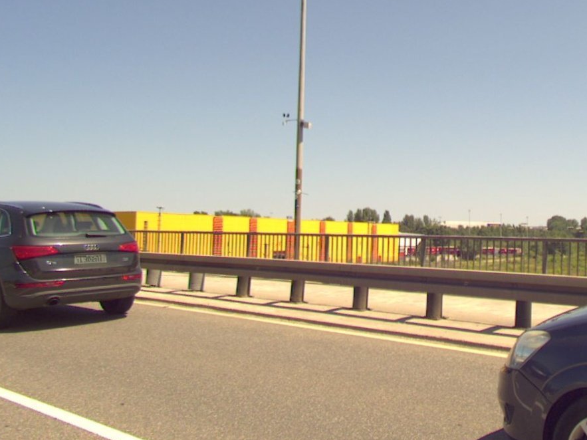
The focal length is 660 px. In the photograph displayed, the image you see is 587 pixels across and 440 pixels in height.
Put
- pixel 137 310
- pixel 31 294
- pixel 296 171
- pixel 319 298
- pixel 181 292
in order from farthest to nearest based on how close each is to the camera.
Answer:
pixel 296 171
pixel 181 292
pixel 319 298
pixel 137 310
pixel 31 294

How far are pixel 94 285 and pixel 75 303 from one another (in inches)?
11.4

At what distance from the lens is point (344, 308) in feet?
31.8

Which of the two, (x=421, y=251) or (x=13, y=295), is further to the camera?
(x=421, y=251)

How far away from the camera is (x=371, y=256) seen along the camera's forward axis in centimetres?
1276

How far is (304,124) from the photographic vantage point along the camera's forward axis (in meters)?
14.8

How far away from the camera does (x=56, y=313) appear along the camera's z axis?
874cm

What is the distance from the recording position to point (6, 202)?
389 inches

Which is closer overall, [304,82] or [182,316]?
[182,316]

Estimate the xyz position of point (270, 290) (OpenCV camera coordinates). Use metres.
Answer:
(-0.37, 1.29, 12.93)

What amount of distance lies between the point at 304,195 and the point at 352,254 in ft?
6.91

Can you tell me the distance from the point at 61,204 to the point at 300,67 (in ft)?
22.5

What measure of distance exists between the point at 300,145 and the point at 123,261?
6.59 metres

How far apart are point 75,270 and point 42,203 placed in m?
1.28

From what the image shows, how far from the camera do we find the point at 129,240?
9124 millimetres

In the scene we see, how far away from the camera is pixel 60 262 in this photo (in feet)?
28.2

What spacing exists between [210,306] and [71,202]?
2.47 m

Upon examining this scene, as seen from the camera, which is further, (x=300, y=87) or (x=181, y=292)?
(x=300, y=87)

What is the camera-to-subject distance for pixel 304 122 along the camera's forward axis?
15104 mm

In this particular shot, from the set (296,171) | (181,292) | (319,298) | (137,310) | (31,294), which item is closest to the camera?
(31,294)

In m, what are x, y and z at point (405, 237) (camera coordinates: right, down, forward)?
(2.09, 0.32, 12.20)

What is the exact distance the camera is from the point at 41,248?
28.1 ft

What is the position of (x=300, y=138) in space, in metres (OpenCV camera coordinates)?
(0.20, -1.76, 14.92)
